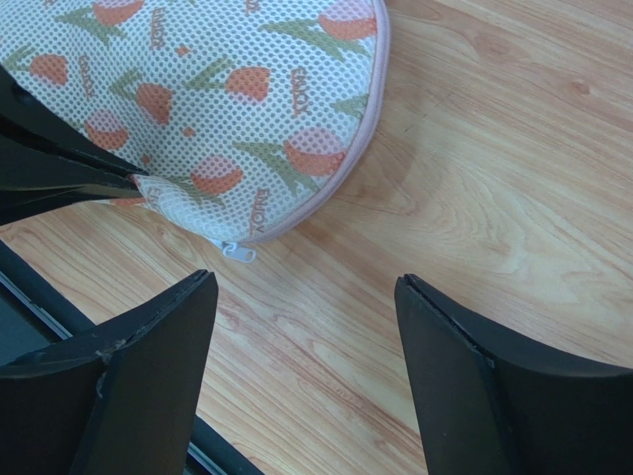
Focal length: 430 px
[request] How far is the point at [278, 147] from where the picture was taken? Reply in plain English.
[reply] The picture puts the point at [278, 147] at a depth of 19.8 cm.
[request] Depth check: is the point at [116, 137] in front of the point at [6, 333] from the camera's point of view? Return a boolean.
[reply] true
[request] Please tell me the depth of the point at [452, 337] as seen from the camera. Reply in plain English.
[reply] Seen from the camera, the point at [452, 337] lies at a depth of 9.1 cm.
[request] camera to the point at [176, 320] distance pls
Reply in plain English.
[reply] The camera sees the point at [176, 320] at a depth of 10.9 cm.
